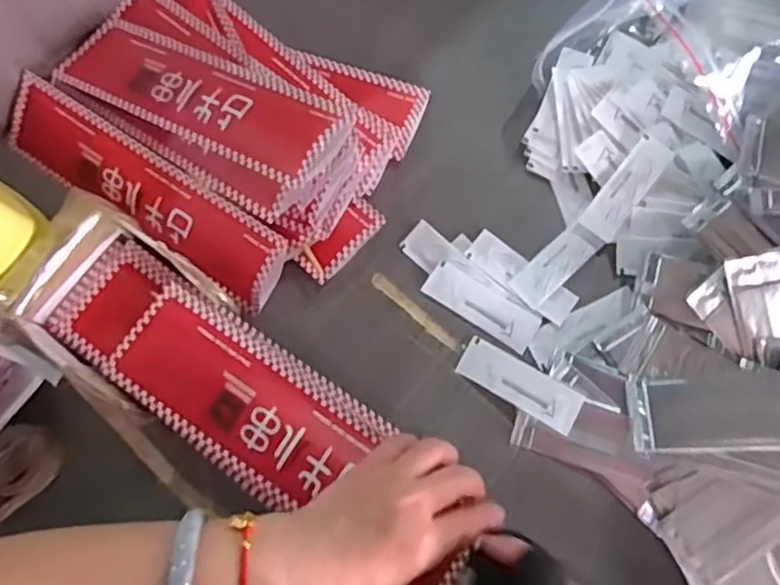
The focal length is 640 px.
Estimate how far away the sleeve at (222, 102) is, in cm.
50.8
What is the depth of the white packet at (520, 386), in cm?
47.2
